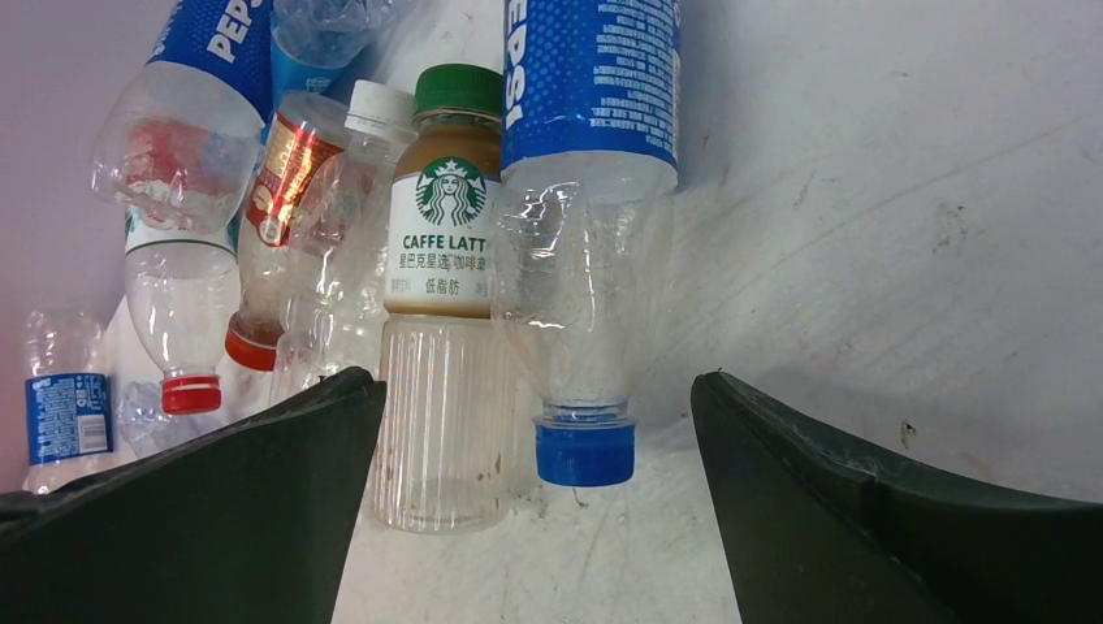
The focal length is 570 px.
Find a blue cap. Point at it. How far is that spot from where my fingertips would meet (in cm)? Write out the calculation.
Where the fingertips would meet: at (535, 380), depth ≈ 14.9 cm
Blue cap: at (584, 455), depth ≈ 16.0 cm
Ahead = object depth - fingertip depth = 16.0 - 14.9 = 1.1 cm
Right of the fingertips ≈ 1.4 cm
Down from the fingertips ≈ 2.3 cm
Distance = √(ahead² + right² + down²) = √(1.1² + 1.4² + 2.3²) = 2.9 cm
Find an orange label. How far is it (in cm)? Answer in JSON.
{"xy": [297, 155], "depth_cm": 25.8}
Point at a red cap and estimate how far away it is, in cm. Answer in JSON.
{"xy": [189, 395], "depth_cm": 34.4}
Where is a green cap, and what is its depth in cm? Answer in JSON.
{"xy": [461, 87], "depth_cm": 20.7}
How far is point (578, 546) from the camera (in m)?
0.210
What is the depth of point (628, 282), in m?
0.159
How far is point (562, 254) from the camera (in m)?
0.167
